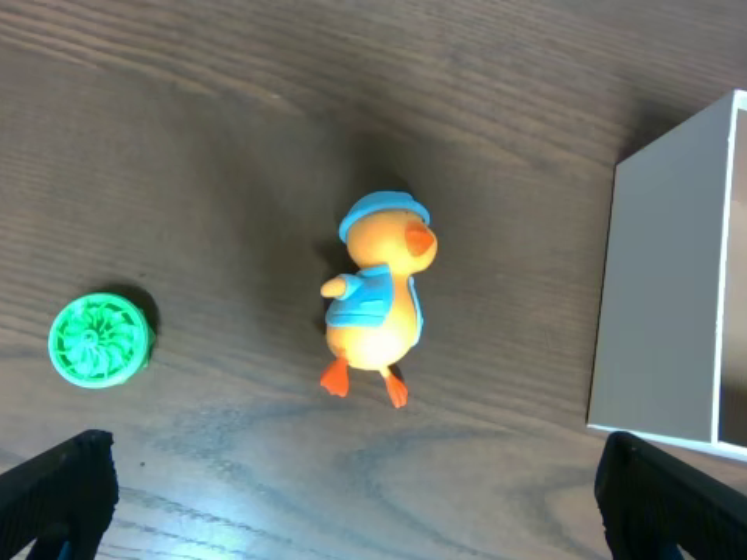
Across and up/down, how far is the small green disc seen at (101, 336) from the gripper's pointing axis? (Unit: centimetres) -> 13 centimetres to the left and 8 centimetres down.
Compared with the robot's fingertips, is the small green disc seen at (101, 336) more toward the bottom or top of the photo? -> Top.
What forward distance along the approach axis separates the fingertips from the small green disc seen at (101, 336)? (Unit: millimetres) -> 163 millimetres.
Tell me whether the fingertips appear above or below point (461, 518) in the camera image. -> Above.
